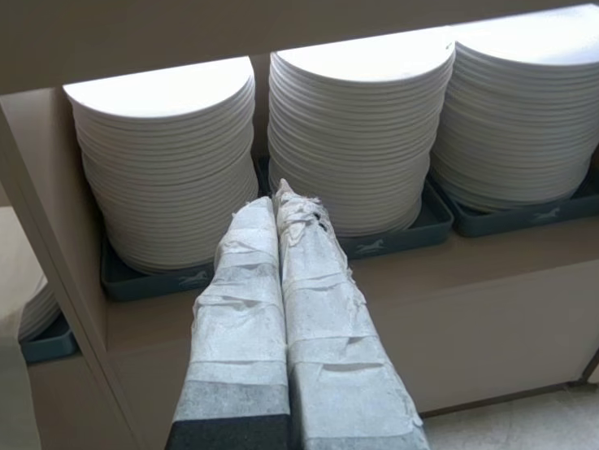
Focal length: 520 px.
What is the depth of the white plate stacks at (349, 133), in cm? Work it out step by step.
Real span ≈ 22.9 cm
Endpoints: (267, 133), (436, 133)
Span in pixels = 436 − 267 = 169 px
Depth = focal length × real span / span in pixels = 520 × 22.9 / 169 = 70.5 cm
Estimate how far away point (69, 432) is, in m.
0.834
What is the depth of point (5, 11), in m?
0.391
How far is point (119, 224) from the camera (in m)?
0.721
